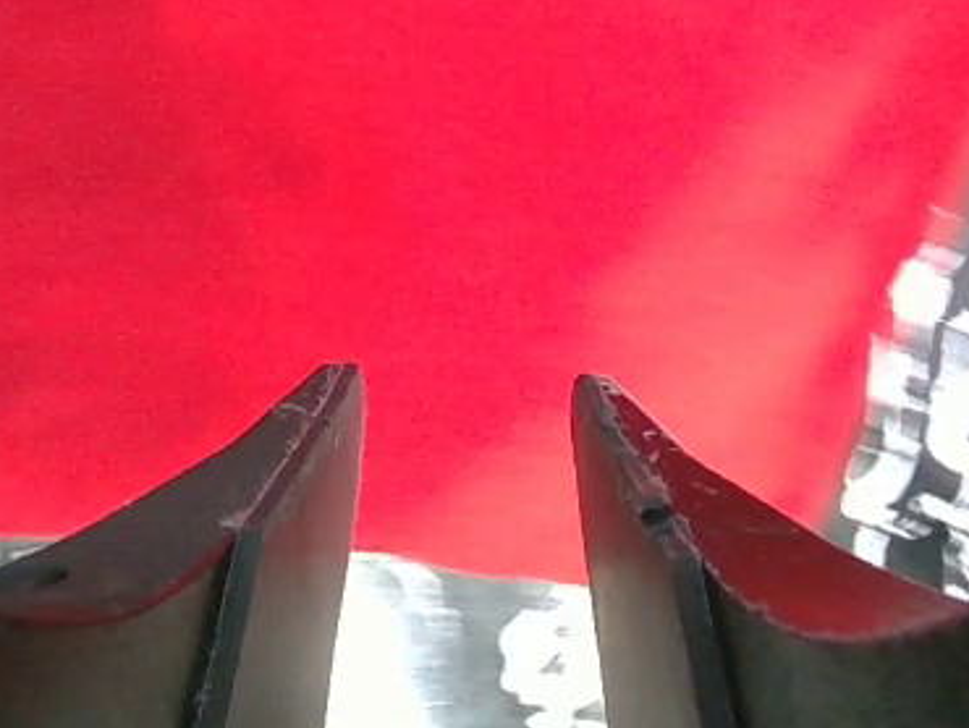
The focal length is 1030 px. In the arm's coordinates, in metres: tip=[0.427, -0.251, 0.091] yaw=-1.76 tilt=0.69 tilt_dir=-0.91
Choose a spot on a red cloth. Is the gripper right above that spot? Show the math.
Red cloth: pixel (483, 11)
Going straight down, the gripper lands at: (299, 240)
Gap right in the picture ≈ 0.038 m
Gap up in the picture ≈ 0.044 m
Picture right, in the arm's axes = (cos(yaw), sin(yaw)) = (cos(-1.76), sin(-1.76)) = (-0.188, -0.982)
Picture up, in the arm's axes = (-sin(yaw), cos(yaw)) = (0.982, -0.188)
Move = gap right × picture right + gap up × picture up = 0.038 × (-0.188, -0.982) + 0.044 × (0.982, -0.188) = (0.036, -0.046) m
Goal = tip + move = (0.427, -0.251) + (0.036, -0.046) = (0.463, -0.297) m
Distance to move = √(0.036² + (-0.046)²) = 0.058 m
Lined up (within 0.02 m)? 0.058 ≥ 0.02, so no
